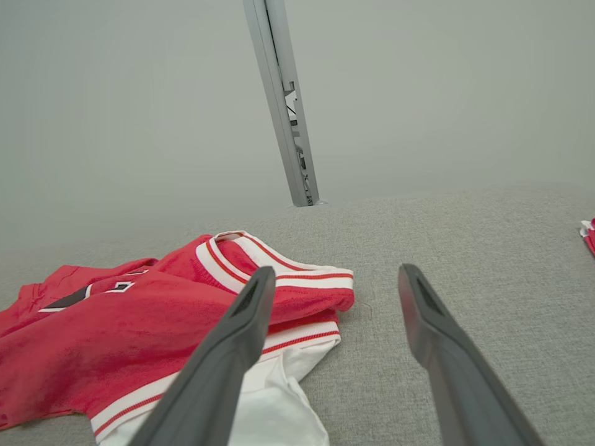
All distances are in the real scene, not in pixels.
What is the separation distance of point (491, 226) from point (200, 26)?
0.549 m

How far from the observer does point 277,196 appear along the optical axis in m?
0.689

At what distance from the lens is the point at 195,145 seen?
64.3 cm

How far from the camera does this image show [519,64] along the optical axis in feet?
1.618

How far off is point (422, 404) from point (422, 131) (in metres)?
0.537

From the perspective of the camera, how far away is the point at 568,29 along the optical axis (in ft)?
1.481

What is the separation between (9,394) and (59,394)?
3.2 cm

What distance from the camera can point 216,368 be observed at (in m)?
0.072

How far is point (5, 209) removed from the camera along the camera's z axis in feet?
2.462

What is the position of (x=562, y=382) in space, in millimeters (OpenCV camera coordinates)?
(156, 95, 159)

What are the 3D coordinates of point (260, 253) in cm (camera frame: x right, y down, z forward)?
(-3.3, 2.9, 28.3)

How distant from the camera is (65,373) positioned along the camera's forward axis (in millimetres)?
203

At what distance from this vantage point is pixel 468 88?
530 millimetres

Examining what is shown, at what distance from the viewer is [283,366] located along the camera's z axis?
0.598 feet

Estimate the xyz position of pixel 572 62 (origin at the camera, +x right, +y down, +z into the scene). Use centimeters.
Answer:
(48.7, -28.6, 47.6)

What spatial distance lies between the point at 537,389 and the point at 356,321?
11.7 cm

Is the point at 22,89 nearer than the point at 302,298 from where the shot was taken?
No

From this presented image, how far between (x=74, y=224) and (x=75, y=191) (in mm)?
91

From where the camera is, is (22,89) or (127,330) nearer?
(127,330)

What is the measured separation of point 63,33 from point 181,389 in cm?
71.6

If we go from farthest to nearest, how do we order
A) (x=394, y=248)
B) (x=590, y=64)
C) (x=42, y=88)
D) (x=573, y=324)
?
1. (x=42, y=88)
2. (x=590, y=64)
3. (x=394, y=248)
4. (x=573, y=324)

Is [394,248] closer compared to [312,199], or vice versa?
[394,248]

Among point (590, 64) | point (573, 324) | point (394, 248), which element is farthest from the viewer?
point (590, 64)
